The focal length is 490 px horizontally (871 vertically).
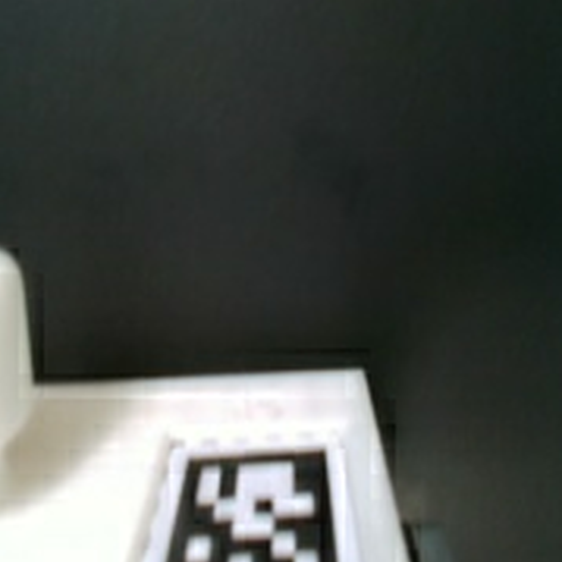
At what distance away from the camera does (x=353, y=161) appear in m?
0.092

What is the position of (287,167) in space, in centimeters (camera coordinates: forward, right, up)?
(9.2, 0.1, 1.2)

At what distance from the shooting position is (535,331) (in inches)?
3.87

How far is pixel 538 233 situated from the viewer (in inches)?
3.75

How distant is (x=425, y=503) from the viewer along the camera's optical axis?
0.104 m

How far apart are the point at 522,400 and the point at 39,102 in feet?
0.323

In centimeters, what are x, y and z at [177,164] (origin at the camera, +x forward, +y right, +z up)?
(9.2, -1.9, 1.2)

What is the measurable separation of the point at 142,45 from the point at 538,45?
71mm

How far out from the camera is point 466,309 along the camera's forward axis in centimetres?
9.8

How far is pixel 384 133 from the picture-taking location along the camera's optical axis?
0.300 ft

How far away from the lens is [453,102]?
9.1cm

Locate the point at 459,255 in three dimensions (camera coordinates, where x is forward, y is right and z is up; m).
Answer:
(0.096, 0.035, 0.003)

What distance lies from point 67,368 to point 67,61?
34mm

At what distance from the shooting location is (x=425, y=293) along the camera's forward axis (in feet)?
0.319

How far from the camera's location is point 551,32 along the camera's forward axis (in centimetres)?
8.9

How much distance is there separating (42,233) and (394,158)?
0.067m

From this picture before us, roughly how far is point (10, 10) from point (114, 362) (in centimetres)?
4.0
